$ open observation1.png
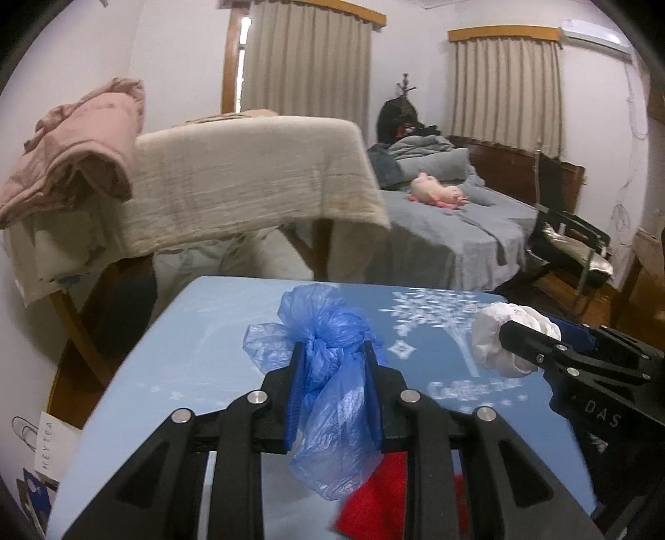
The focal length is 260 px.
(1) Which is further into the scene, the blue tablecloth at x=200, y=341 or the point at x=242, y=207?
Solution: The point at x=242, y=207
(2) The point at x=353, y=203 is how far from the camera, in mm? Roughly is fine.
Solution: 624 mm
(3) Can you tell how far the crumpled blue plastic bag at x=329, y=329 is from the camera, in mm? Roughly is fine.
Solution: 125 mm
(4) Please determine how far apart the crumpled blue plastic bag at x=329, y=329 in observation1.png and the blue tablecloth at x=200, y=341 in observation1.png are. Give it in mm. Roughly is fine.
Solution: 251 mm
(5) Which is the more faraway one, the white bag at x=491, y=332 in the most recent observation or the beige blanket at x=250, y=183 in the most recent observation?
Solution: The beige blanket
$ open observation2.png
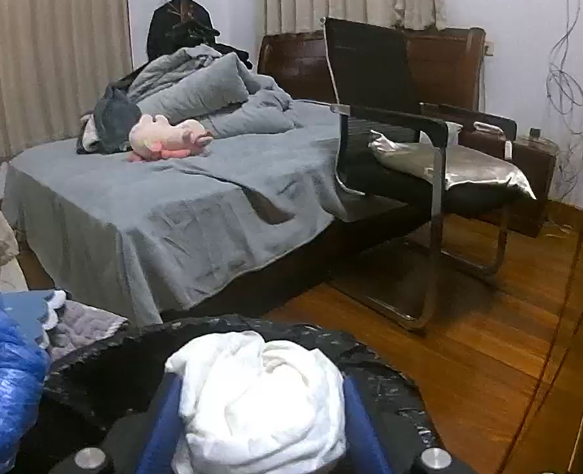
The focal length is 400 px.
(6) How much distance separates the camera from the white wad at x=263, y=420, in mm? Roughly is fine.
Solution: 105 mm
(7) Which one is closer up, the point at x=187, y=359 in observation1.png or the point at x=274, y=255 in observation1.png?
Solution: The point at x=187, y=359 in observation1.png
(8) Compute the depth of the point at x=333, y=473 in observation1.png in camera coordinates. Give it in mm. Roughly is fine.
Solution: 89 mm
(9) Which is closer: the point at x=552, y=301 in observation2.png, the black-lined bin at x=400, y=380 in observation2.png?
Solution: The black-lined bin at x=400, y=380 in observation2.png
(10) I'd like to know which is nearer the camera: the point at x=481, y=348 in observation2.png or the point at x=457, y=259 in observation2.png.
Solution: The point at x=481, y=348 in observation2.png
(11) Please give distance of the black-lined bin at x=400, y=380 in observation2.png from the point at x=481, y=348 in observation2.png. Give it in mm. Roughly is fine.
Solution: 968 mm
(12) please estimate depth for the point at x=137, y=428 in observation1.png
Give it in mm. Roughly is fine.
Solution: 174 mm
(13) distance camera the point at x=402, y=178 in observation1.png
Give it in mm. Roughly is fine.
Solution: 1524 mm
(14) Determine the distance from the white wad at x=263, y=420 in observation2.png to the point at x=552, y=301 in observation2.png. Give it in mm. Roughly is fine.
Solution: 1534 mm
